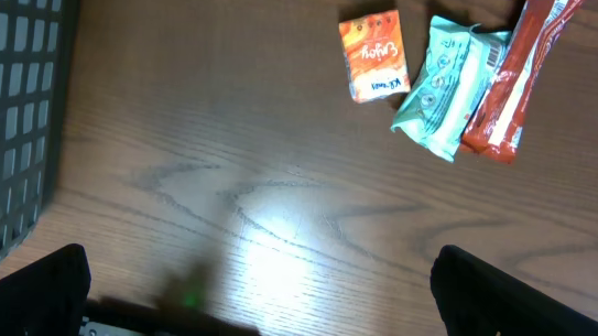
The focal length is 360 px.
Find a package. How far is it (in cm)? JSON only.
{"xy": [466, 53], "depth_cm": 32.0}
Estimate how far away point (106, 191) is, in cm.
40.2
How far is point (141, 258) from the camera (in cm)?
41.4
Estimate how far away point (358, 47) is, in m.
0.32
